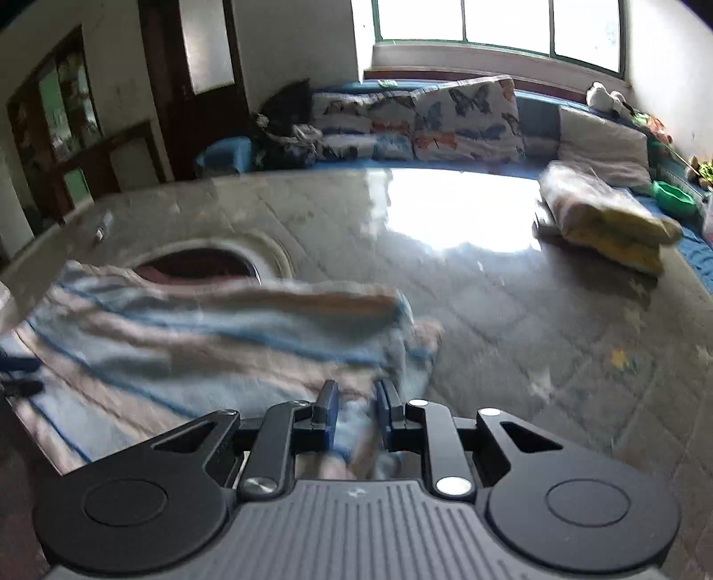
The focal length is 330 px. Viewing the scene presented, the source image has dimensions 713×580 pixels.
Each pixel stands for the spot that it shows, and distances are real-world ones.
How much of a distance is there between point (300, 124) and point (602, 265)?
1.751 m

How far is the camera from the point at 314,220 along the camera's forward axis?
370mm

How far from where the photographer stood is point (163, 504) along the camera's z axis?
1.74 inches

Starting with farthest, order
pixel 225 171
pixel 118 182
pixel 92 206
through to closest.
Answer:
pixel 118 182 → pixel 225 171 → pixel 92 206

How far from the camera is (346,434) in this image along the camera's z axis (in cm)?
13.8

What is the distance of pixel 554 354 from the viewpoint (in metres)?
0.199

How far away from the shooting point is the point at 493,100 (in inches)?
54.59

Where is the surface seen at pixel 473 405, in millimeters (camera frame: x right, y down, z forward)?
(68, 57, 180)

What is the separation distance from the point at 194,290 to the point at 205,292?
0.020 metres

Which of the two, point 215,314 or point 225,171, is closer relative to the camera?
point 215,314

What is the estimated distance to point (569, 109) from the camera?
51.52 inches

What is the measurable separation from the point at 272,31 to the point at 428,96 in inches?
43.54

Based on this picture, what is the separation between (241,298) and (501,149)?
1.692 meters

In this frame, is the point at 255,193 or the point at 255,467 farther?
the point at 255,193

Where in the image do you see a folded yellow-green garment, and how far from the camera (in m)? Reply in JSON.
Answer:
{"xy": [606, 219], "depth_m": 0.255}

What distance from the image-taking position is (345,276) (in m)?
0.283

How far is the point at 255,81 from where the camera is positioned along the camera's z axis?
5.780ft

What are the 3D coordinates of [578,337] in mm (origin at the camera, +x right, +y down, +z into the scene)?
(166, 22, 207)
